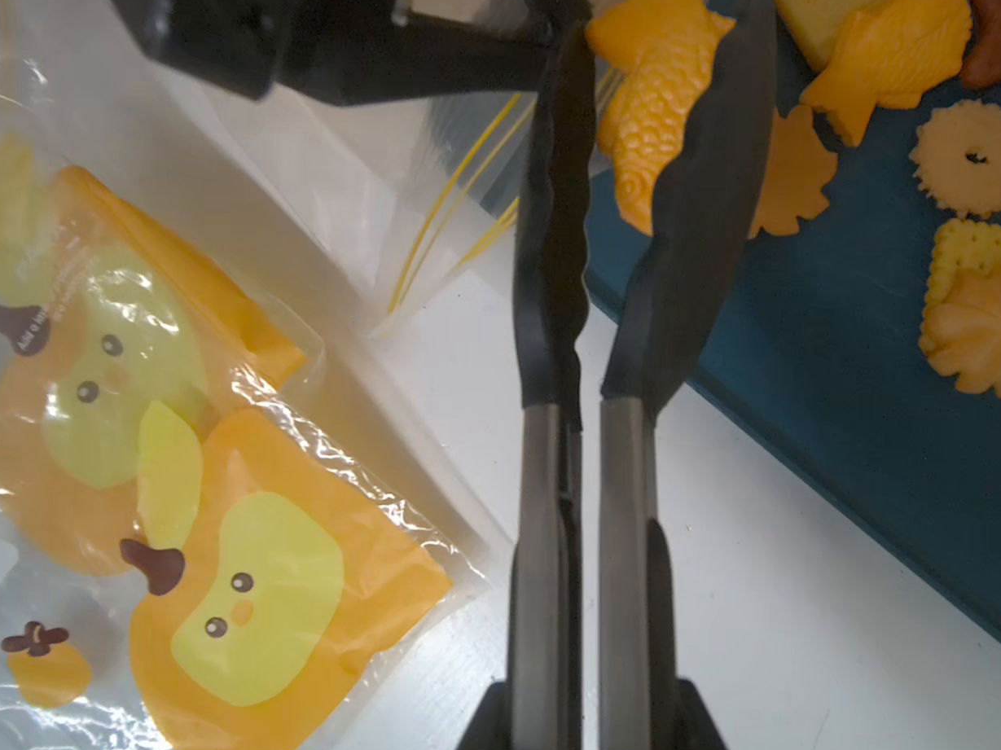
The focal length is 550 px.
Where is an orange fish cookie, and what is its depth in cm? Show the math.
Position in the image: (897, 45)
Edge pixels: (855, 13), (921, 96)
Apparent size = sqrt((921 - 855)**2 + (96 - 13)**2) = 106 px
True size ~ 3.9 cm
Distance = focal length * true size / apparent size = 550 * 3.9 / 106 = 20.2 cm
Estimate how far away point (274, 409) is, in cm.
18.8
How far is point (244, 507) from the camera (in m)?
0.197
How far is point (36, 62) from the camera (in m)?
0.227
